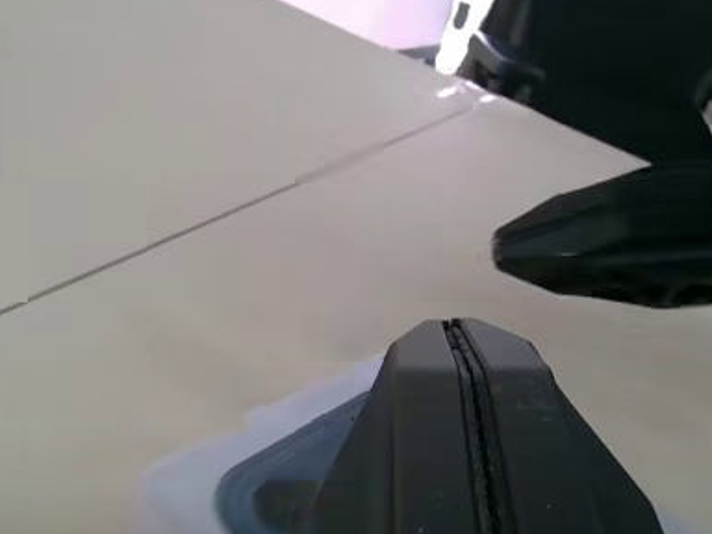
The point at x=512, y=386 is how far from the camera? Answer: 2.9 inches
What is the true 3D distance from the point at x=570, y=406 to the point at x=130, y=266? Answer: 9.2 inches
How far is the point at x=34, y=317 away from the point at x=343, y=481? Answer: 7.9 inches
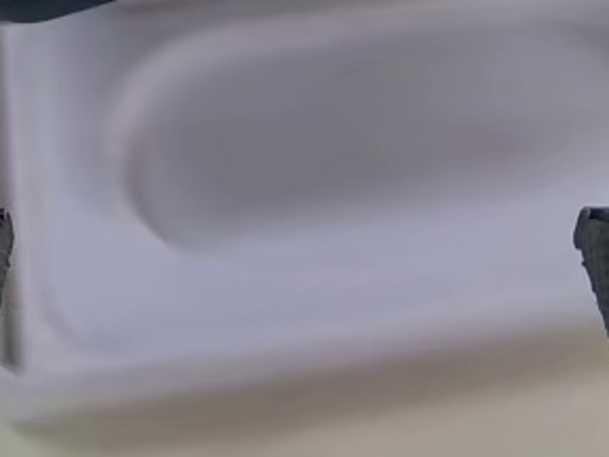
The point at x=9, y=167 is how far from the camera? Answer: 6.6 inches
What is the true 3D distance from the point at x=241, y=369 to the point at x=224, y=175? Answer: 1.7 inches
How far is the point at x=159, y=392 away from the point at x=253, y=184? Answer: 1.9 inches
